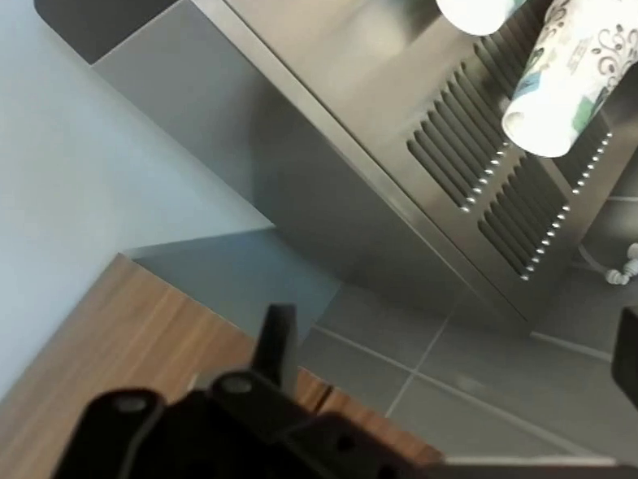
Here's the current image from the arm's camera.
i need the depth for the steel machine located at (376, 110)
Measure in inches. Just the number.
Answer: 19.5
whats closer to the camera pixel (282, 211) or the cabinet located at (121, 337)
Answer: cabinet located at (121, 337)
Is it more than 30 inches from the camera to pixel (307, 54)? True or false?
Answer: False
